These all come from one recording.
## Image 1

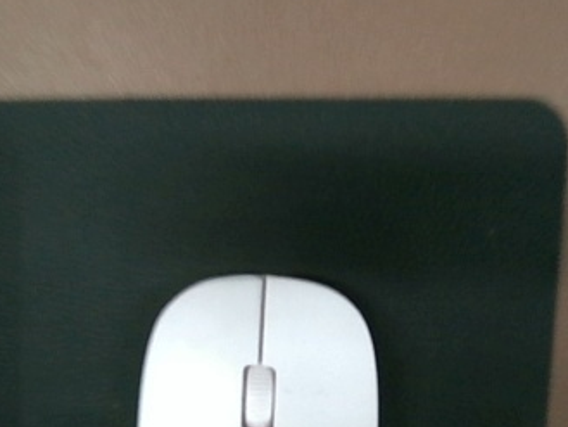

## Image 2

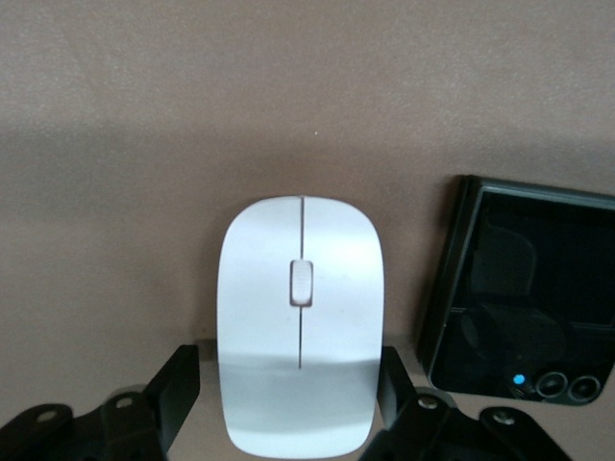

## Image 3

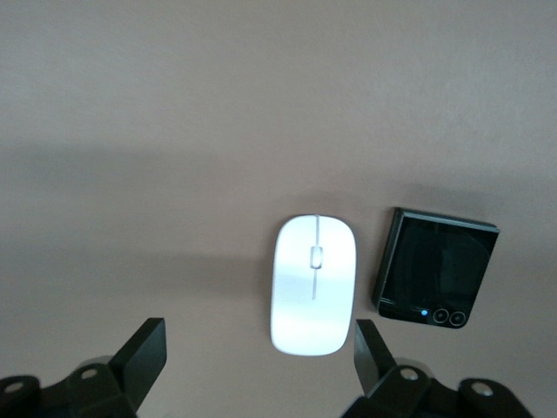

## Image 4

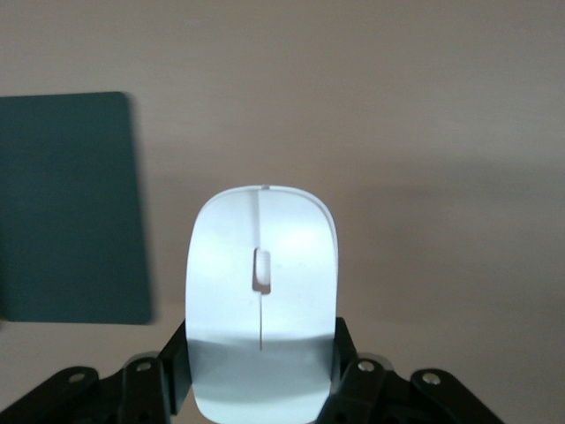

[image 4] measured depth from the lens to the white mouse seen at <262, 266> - 5 inches
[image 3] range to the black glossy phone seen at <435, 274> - 10 inches
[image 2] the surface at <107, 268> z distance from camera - 6 inches
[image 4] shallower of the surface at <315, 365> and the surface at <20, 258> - the surface at <315, 365>
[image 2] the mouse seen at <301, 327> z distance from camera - 5 inches
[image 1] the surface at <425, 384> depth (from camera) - 7 inches
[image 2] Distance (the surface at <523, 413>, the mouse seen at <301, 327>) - 3 inches
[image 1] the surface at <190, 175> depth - 7 inches
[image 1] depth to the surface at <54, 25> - 7 inches
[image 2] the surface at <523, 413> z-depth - 4 inches
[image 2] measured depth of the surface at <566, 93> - 5 inches
